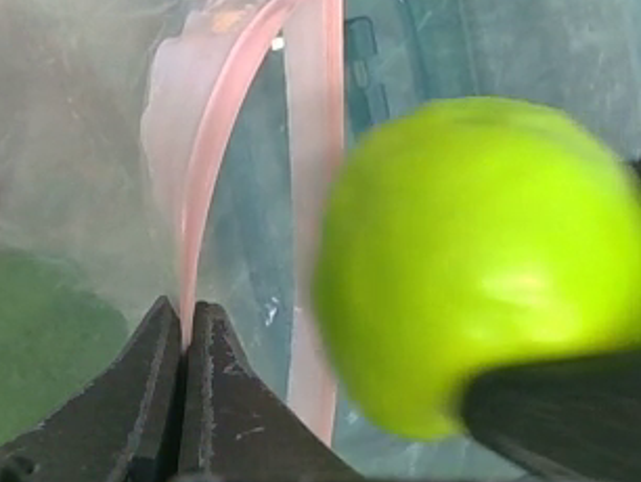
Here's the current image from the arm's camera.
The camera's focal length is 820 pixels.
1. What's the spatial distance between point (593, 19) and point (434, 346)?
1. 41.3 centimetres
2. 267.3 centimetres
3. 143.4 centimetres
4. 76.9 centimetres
1. 41.3 centimetres
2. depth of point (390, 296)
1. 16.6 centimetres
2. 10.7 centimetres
1. 16.6 centimetres
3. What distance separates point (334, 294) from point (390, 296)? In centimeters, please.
1.6 centimetres
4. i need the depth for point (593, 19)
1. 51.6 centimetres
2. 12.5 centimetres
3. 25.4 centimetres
1. 51.6 centimetres
